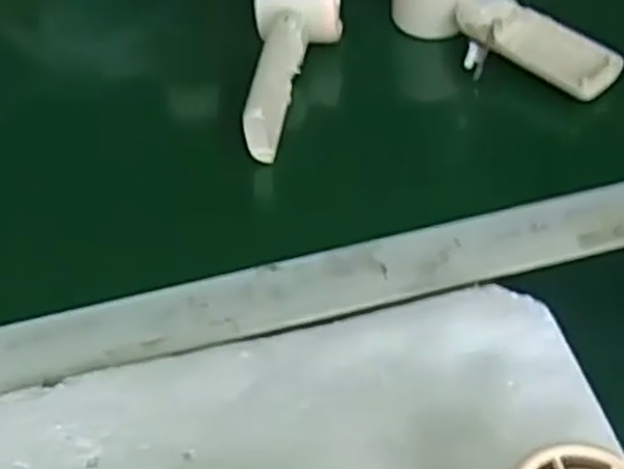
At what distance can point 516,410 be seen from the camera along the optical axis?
1.132 ft

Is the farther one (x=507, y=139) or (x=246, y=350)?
(x=507, y=139)

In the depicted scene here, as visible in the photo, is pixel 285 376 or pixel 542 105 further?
pixel 542 105

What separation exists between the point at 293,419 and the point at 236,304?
8.0 cm

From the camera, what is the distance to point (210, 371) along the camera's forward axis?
14.25 inches

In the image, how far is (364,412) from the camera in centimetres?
34.8

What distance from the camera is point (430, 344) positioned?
368mm

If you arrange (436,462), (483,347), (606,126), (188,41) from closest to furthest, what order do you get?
(436,462) < (483,347) < (606,126) < (188,41)

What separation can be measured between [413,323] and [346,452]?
7.3 centimetres

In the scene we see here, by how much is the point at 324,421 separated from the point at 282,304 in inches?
3.10

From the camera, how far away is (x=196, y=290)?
409mm

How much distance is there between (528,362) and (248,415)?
13.0cm

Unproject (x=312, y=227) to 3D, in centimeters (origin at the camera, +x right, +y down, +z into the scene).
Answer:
(0.0, -0.5, 53.6)

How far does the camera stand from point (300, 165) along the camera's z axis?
539 mm

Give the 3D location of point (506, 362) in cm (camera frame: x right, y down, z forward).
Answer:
(8.9, 5.8, 36.0)

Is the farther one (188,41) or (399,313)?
(188,41)

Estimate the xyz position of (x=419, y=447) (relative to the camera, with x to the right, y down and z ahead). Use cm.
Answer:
(4.6, 9.1, 33.7)

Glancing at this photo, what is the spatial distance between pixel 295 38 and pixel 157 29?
28.4cm

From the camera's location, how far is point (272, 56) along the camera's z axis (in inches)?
19.30

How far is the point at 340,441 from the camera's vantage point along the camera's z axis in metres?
0.339

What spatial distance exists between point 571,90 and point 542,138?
0.037 m

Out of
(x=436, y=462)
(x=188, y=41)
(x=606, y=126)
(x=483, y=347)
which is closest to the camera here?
(x=436, y=462)

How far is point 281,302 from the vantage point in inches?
15.99
